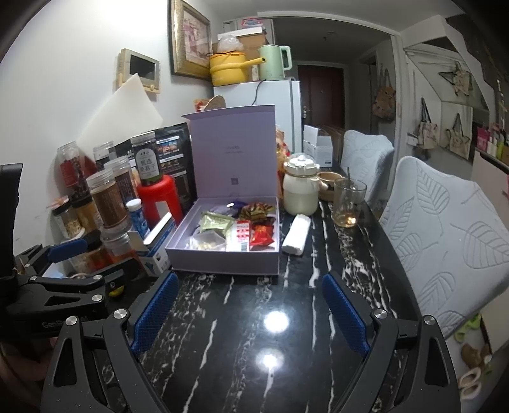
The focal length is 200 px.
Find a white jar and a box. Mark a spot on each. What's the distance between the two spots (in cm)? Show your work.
White jar: at (301, 182), depth: about 46.7 cm
Box: at (234, 141), depth: about 47.2 cm
Gap across the image: about 19.9 cm
Depth gap = 47.2 - 46.7 = 0.5 cm
Total distance = sqrt(gap across the image^2 + depth gap^2) = sqrt(19.9^2 + 0.5^2) = 19.9 cm
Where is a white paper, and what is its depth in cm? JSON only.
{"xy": [128, 113], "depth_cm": 47.6}
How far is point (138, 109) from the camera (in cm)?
51.9
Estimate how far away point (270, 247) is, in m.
0.424
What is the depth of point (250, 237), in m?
0.440
